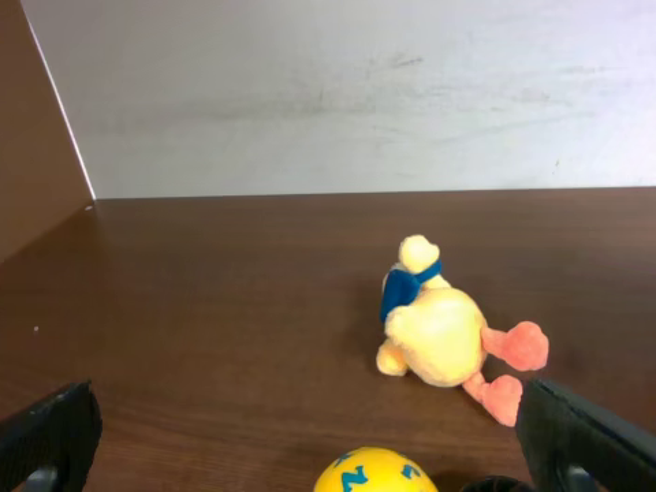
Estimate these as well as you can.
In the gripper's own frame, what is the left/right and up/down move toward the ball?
Right: 28 mm; down: 106 mm.
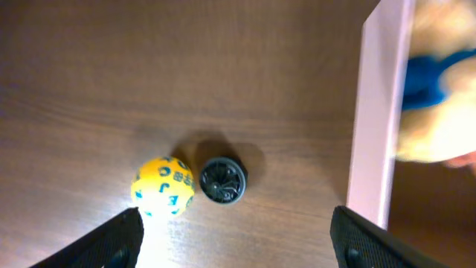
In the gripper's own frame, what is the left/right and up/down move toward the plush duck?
Right: 134 mm; up: 2 mm.
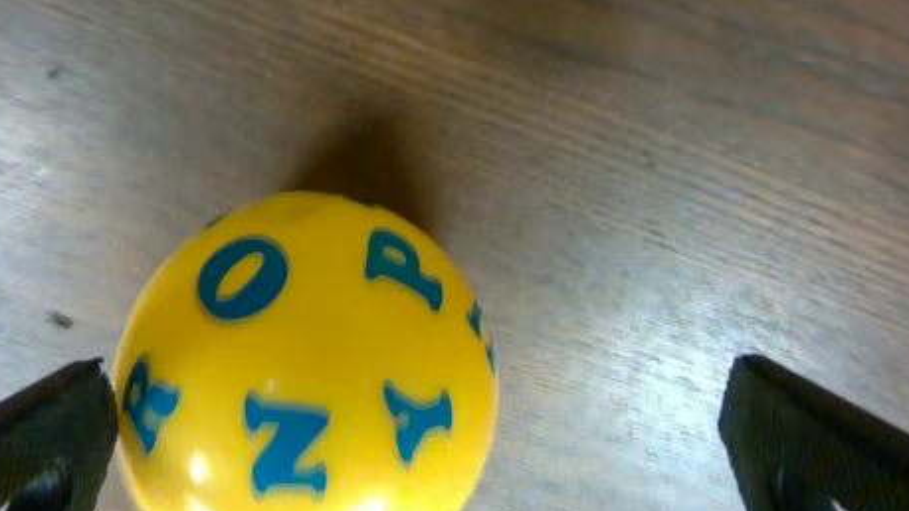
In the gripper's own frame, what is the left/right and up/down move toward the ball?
Left: 15 mm; up: 11 mm.
